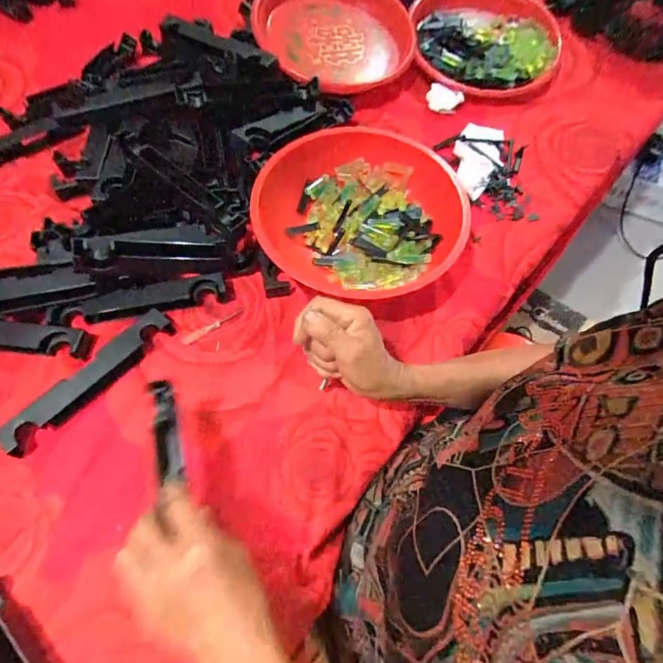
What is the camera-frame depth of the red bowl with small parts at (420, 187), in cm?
52.1
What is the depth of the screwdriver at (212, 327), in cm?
49.3
